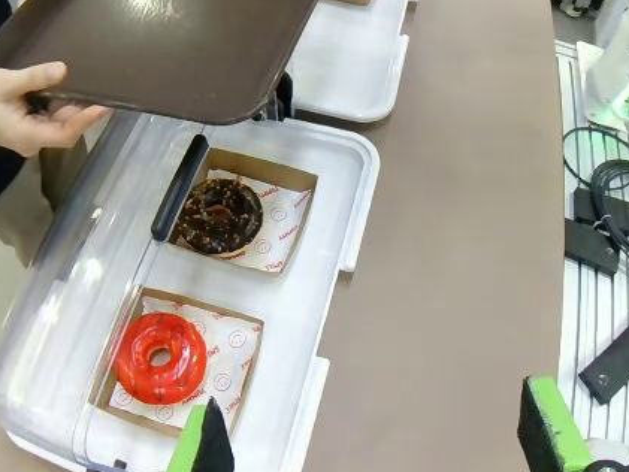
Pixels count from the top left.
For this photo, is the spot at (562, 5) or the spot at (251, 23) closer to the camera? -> the spot at (251, 23)
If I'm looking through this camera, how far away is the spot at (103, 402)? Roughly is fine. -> 486 mm
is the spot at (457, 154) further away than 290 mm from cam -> yep
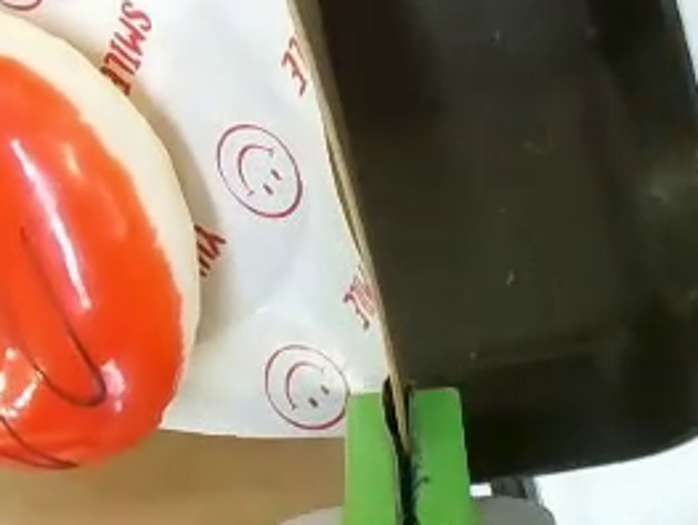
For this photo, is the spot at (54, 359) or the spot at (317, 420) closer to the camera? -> the spot at (54, 359)
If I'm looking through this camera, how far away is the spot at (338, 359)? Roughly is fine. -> 185 mm
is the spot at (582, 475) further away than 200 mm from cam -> yep
